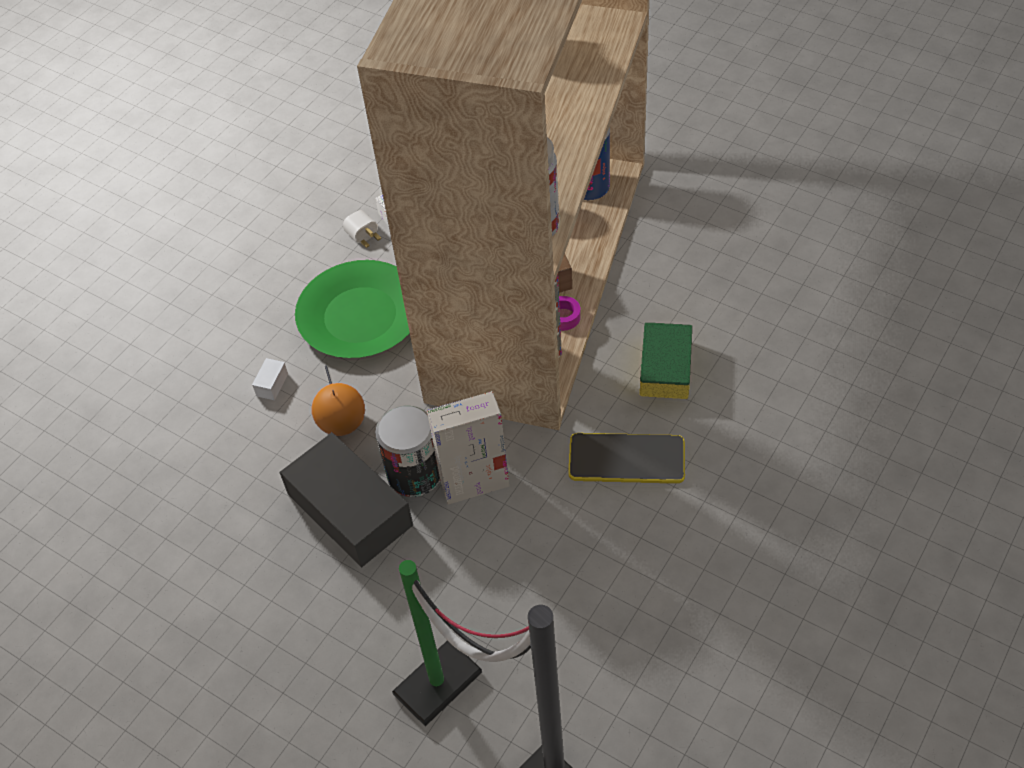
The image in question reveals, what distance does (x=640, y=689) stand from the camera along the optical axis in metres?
1.479

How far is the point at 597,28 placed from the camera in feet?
5.718

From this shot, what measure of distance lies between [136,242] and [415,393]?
1.795ft

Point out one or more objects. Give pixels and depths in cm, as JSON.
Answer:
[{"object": "block", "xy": [270, 379], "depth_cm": 175.3}]

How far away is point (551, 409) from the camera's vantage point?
1.671 metres

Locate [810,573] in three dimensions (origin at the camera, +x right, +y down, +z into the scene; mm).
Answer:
(367, 233, 1555)

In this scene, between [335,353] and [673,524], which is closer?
[673,524]

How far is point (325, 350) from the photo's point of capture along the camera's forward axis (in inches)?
70.39

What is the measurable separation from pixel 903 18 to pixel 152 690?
5.338 feet

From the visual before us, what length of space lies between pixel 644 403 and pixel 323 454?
43.8 cm

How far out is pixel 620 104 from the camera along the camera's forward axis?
190.1 centimetres

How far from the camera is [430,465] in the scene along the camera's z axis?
5.296 ft

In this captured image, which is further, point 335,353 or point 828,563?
point 335,353

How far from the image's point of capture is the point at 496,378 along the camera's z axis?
5.413 ft

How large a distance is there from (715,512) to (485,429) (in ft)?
1.051

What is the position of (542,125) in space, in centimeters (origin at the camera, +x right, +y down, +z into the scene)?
(3.1, -26.0, 127.4)

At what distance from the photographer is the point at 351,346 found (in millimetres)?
1804
